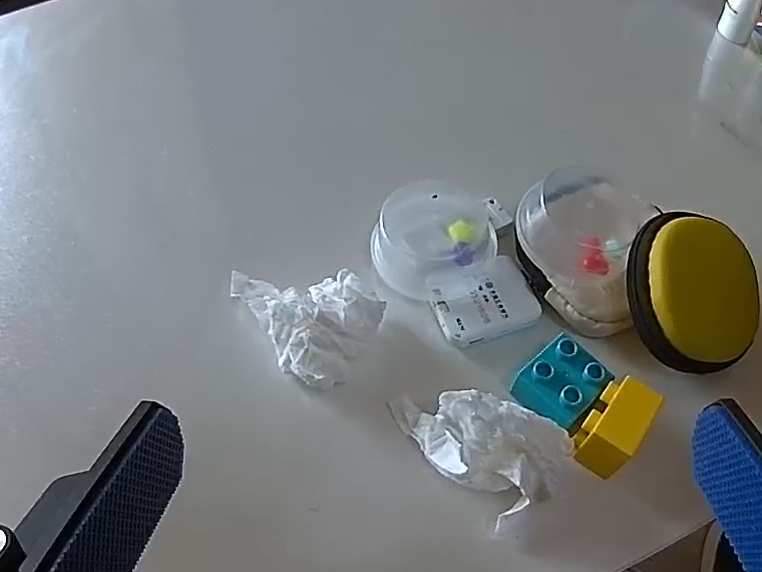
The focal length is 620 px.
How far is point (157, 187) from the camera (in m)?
0.321
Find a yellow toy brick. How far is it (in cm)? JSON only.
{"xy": [623, 412], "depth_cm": 23.1}
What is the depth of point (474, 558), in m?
0.220
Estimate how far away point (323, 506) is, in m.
0.227
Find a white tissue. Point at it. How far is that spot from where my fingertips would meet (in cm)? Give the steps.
Where the fingertips would meet: pixel (437, 400), depth ≈ 13.1 cm
White tissue: pixel (489, 445), depth ≈ 21.9 cm
Ahead = object depth − fingertip depth = 21.9 − 13.1 = 8.8 cm
Right of the fingertips ≈ 1.9 cm
Down from the fingertips ≈ 4.1 cm
Total distance = √(ahead² + right² + down²) = √(8.8² + 1.9² + 4.1²) = 9.9 cm
